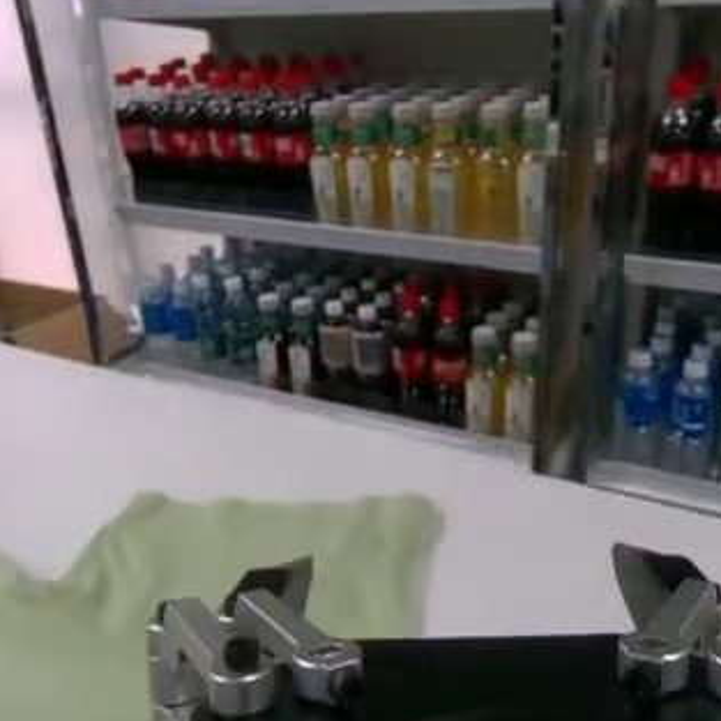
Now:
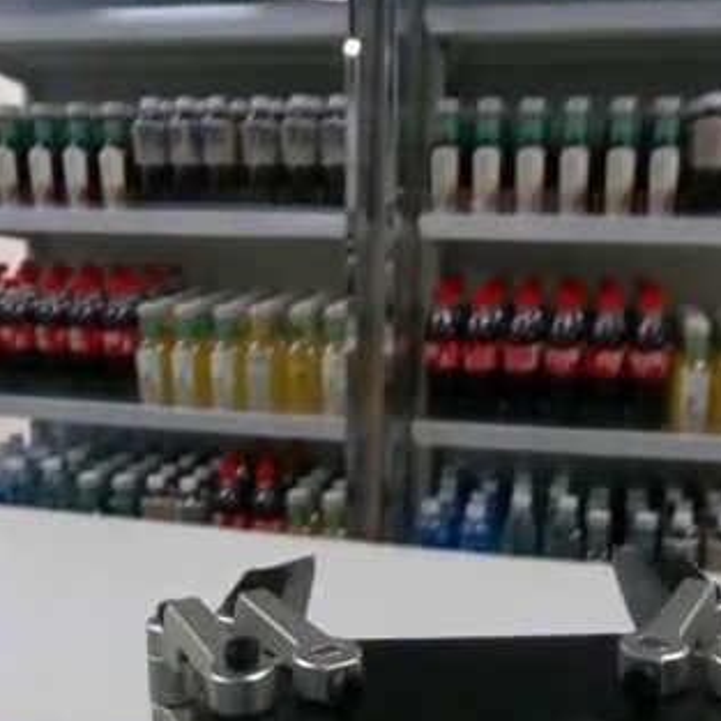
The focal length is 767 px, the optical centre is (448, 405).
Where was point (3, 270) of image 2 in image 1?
[180, 66]
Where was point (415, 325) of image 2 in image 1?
[640, 128]
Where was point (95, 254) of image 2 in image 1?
[273, 43]
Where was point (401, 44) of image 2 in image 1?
out of view
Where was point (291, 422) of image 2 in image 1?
[479, 249]
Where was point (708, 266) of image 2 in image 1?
out of view
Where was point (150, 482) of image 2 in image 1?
[329, 308]
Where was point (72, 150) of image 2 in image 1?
out of view
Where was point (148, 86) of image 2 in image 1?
out of view
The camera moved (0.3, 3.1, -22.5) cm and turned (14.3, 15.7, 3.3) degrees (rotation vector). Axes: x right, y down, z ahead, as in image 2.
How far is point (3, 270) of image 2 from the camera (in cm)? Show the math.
Match in image 1: (180, 66)
Lens distortion: small
Corrected for the turn = (180, 66) rotated by (-14.3, -15.7, -3.3) degrees = (-71, 268)
Shift in x = -71 - 3 = -74 px
Pixels from centre = -71 - 448 = -519 px
Depth = (focal length * move right - pixels from centre * move ahead) / shift = (767 * 0.3 - (-519) * (-22.5)) / (-74) = (230.1 - 11677.5) / (-74) = -11447.4 / (-74) = 154.7 cm
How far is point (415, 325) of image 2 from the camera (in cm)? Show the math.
Match in image 1: (640, 128)
Lens distortion: small
Corrected for the turn = (640, 128) rotated by (-14.3, -15.7, -3.3) degrees = (411, 332)
Shift in y = 332 - 325 = 7 px, too small to triangulate
Depth by eye: about 137.5 cm
